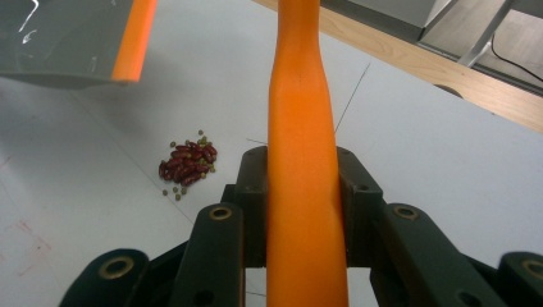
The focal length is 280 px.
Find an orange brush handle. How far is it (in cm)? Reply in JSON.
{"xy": [306, 265], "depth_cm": 7.4}
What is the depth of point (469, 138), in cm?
27.8
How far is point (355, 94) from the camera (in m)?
0.32
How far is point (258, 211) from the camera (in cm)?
7.8
